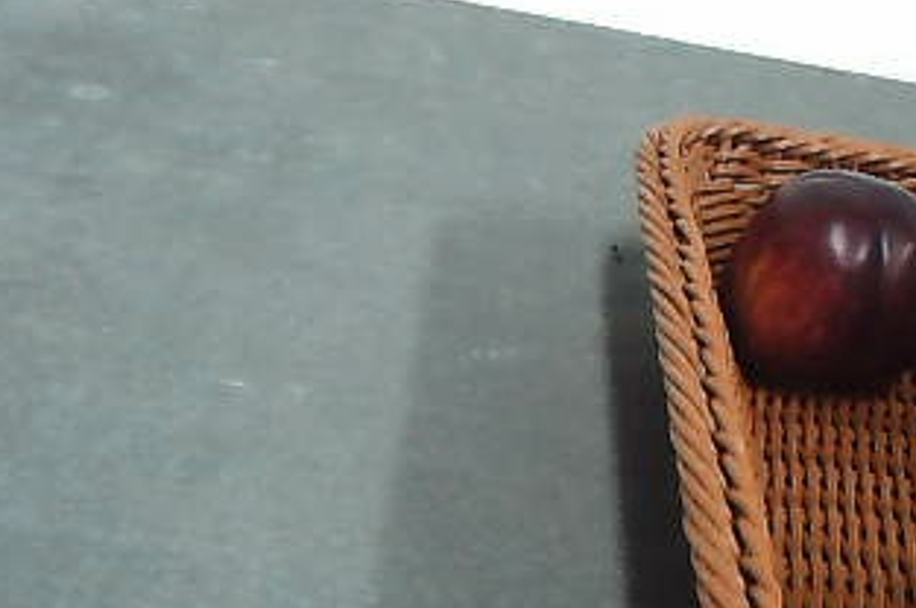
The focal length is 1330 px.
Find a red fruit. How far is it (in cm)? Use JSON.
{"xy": [835, 267], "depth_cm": 37.2}
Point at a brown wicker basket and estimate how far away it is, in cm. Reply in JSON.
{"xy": [829, 507], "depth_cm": 35.6}
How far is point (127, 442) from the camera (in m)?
0.34
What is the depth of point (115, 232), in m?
0.43
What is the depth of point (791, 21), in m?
0.72
